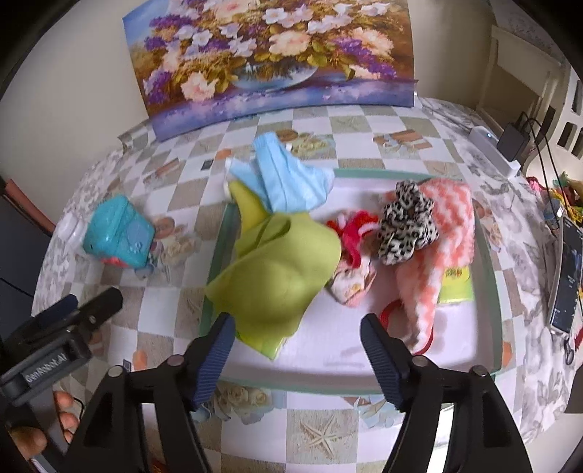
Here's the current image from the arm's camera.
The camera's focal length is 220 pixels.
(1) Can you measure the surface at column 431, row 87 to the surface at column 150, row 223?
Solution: 26.3in
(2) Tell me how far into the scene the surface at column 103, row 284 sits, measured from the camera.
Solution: 10.6in
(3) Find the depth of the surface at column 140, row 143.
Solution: 17.7in
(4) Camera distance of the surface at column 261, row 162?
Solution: 6.8in
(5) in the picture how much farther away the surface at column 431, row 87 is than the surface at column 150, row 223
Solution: 1.9in
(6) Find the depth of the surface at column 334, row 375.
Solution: 7.1in
